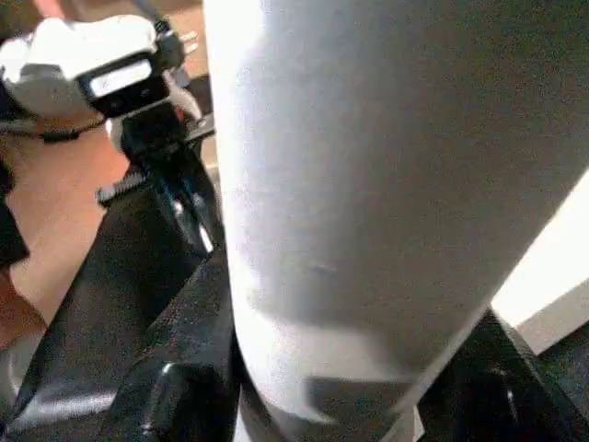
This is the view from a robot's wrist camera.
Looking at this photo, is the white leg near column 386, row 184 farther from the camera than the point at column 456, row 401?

No.

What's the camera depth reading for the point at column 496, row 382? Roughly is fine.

I'd estimate 6 centimetres.

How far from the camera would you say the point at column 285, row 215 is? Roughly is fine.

It's about 5 centimetres away.

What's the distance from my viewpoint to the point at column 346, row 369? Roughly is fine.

Its depth is about 6 centimetres.

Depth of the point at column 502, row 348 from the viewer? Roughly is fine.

Looks like 7 centimetres.

